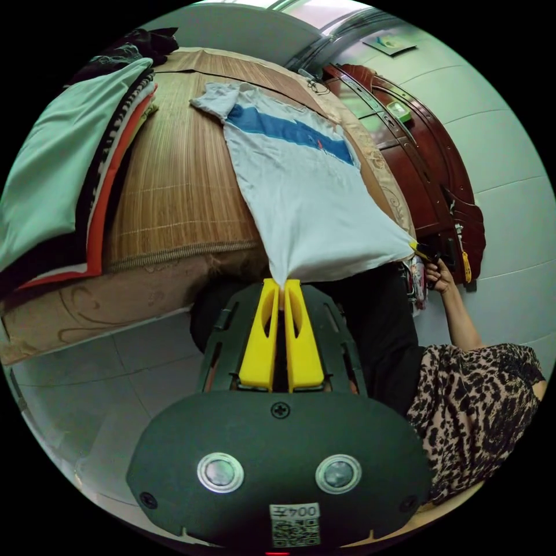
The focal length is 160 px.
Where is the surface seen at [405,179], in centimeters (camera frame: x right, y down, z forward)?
(96.1, -79.0, 88.3)

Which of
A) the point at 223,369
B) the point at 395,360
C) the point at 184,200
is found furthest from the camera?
the point at 395,360

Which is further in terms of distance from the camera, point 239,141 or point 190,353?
point 190,353

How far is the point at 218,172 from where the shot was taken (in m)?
0.287

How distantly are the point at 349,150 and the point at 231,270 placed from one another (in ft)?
3.022

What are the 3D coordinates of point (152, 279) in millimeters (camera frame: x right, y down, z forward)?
(-209, -5, 215)

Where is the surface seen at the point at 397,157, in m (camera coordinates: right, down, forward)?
(0.929, -1.003, 0.867)

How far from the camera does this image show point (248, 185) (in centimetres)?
30.6

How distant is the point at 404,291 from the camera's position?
1.789 ft

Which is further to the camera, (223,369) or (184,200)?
(184,200)

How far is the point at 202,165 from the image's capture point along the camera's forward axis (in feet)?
0.879

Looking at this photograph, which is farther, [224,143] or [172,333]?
[172,333]

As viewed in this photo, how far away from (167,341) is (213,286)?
552 mm

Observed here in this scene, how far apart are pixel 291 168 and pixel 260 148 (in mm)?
107

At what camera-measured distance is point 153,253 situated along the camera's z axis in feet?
0.671

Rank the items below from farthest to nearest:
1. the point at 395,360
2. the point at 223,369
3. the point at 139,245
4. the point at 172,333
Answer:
the point at 172,333 > the point at 395,360 > the point at 139,245 > the point at 223,369

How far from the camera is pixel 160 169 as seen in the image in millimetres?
218

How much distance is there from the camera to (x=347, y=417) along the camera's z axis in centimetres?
4.2

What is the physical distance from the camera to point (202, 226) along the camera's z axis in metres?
0.252

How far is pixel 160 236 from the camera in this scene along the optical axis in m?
0.213

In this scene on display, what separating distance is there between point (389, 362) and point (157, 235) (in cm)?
61.8

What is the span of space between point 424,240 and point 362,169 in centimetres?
70.5

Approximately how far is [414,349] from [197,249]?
0.621 meters
